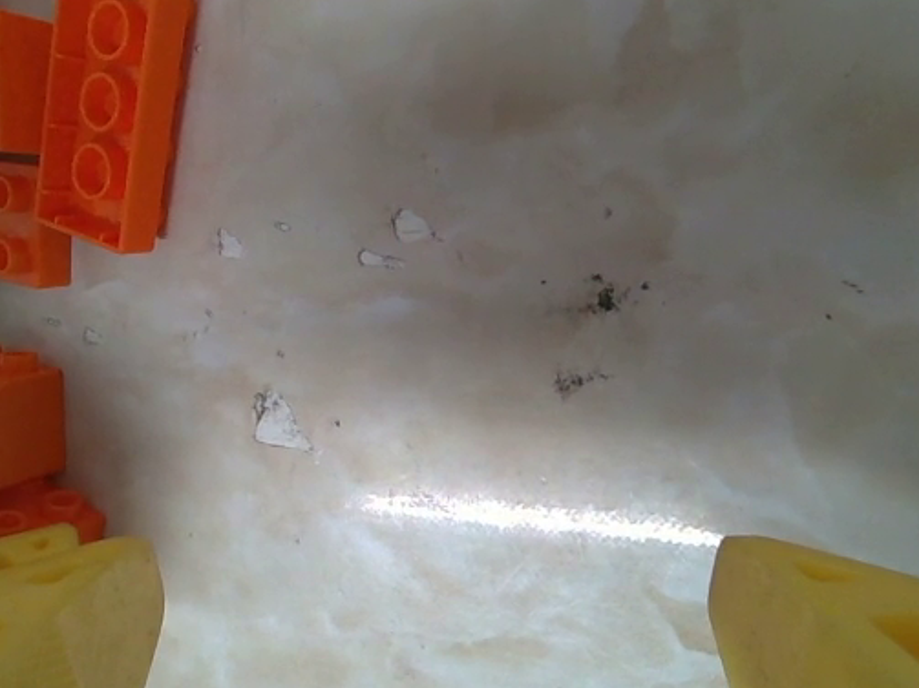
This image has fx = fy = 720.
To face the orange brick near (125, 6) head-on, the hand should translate 6.7 cm left and 6.3 cm up.
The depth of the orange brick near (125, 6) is 15.6 cm.
